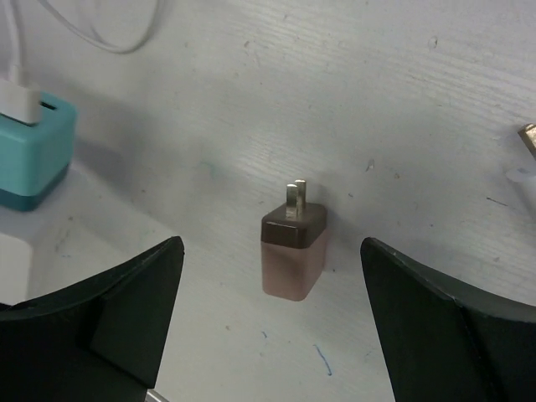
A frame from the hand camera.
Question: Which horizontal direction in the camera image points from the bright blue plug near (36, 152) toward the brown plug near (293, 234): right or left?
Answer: right

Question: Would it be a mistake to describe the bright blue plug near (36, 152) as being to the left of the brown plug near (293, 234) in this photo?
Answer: no

